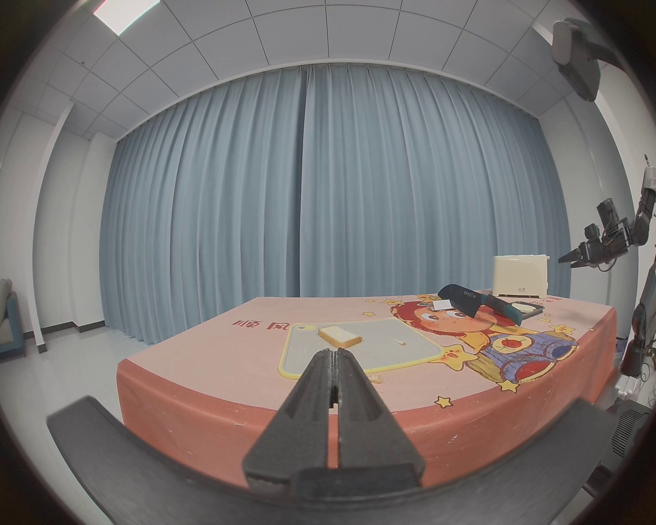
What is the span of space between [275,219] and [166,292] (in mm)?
1260

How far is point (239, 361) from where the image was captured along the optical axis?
0.238m

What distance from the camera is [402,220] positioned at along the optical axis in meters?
1.188

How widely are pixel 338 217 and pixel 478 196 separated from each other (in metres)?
1.194

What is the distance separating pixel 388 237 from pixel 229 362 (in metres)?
1.159

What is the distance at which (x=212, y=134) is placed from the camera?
122.5cm

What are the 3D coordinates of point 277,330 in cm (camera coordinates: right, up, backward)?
(-11.3, -14.9, -37.4)

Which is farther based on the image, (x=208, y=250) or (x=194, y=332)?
(x=208, y=250)

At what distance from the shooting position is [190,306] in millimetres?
1273

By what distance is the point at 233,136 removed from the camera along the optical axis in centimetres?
123.7

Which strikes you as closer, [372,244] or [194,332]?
[194,332]

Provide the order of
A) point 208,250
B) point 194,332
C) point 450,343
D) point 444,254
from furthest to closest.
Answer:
point 208,250
point 444,254
point 194,332
point 450,343

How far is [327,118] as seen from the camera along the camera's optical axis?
3.940ft

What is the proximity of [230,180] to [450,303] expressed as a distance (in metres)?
1.596

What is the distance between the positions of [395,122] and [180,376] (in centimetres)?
183.5

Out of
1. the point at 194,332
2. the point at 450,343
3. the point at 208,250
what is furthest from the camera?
the point at 208,250

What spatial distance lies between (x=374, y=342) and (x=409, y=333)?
85 mm

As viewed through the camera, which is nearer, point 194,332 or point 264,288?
point 194,332

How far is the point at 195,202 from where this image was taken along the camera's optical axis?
1.261 m

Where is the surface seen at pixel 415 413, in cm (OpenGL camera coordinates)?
(8.7, -15.1, -13.4)

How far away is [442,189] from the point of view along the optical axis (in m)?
1.169

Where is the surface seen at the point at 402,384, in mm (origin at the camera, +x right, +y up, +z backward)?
(91, -149, -184)

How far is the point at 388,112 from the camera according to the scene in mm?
1201
